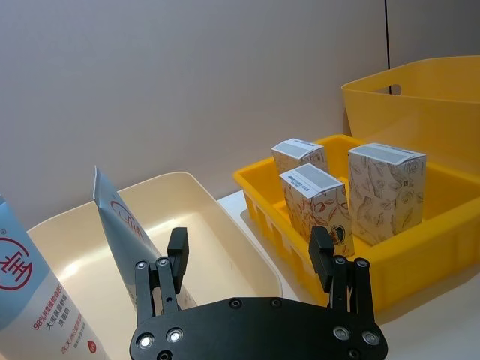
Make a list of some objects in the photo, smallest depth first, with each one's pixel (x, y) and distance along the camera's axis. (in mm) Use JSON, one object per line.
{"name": "blue and white tube", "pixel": [129, 244], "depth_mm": 183}
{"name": "blue and white tube", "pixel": [39, 319], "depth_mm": 199}
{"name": "yellow plastic basket", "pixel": [447, 241], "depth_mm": 232}
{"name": "small patterned box", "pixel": [313, 197], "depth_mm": 245}
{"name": "small patterned box", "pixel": [387, 183], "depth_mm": 266}
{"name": "small patterned box", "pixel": [289, 154], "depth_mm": 340}
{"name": "yellow plastic bin", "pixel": [431, 107], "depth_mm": 347}
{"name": "cream plastic bin", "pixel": [223, 263], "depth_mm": 351}

